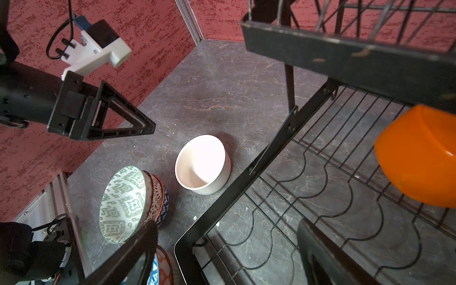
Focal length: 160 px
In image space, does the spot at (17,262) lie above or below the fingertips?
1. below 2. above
1. below
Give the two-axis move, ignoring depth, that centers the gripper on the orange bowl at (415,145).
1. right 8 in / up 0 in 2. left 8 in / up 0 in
1. right 8 in / up 0 in
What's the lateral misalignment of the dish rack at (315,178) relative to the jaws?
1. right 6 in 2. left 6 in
1. right 6 in
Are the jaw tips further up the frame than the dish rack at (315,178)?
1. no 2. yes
1. no
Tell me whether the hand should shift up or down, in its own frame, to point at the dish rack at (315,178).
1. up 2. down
2. down
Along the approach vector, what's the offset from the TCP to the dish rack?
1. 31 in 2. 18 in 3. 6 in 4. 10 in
3. 6 in
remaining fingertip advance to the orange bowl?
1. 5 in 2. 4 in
2. 4 in
